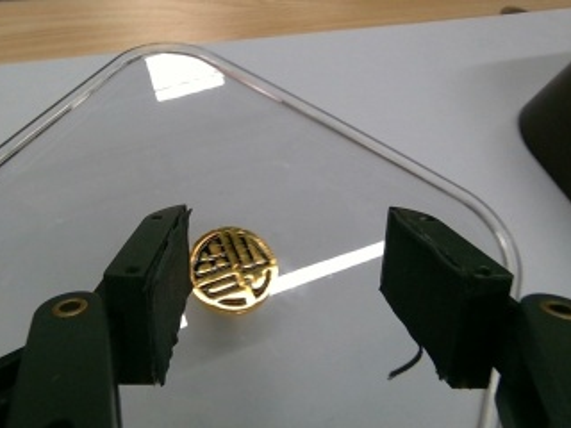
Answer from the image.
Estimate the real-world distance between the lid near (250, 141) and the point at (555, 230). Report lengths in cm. 18.6 centimetres
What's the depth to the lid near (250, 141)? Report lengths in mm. 217 millimetres
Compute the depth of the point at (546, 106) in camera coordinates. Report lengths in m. 0.261 metres
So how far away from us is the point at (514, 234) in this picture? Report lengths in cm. 23.0 centimetres
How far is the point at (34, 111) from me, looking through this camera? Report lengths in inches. 7.6 inches
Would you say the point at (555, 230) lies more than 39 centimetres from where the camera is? no
